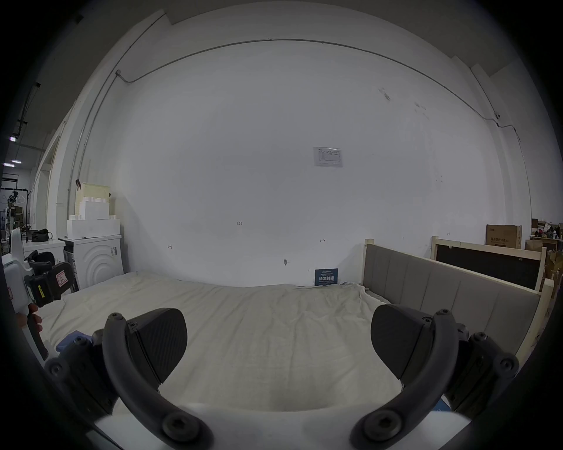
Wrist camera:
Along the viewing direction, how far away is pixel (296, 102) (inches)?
Depth: 46.1 inches.
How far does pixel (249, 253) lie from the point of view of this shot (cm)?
Looks like 119.6 centimetres.
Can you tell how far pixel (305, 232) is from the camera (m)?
Estimated at 1.193 metres.
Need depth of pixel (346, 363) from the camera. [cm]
It's about 39.6 centimetres away.
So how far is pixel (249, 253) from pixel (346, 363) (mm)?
About 949 millimetres.
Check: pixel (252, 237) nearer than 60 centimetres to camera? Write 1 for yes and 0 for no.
0
